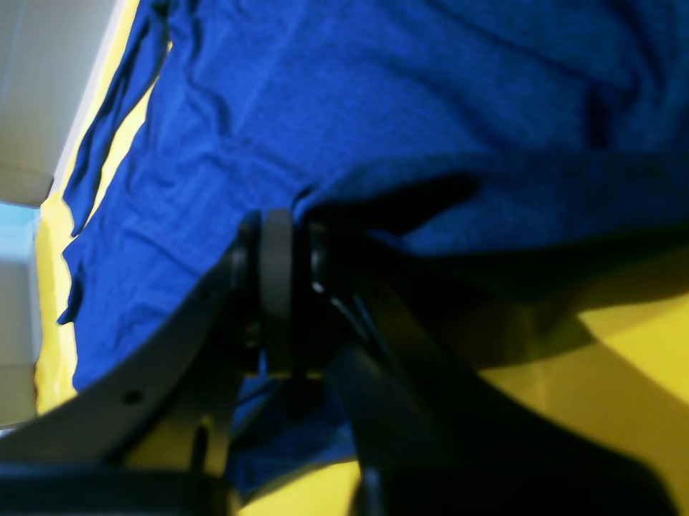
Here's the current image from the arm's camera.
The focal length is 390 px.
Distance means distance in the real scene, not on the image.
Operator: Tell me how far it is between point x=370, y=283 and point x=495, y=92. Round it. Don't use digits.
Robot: thirteen centimetres
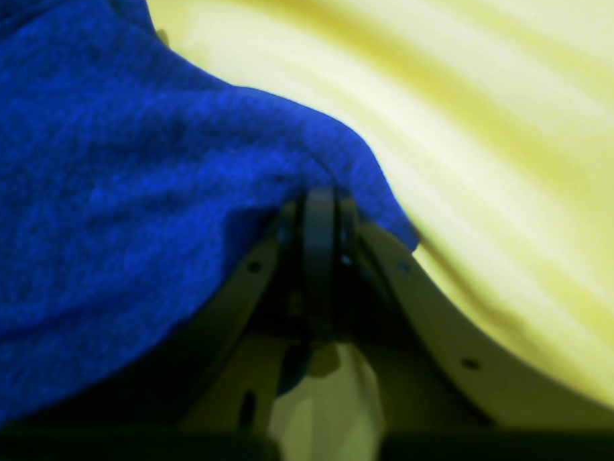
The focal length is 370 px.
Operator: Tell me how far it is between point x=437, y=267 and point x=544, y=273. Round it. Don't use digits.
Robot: three centimetres
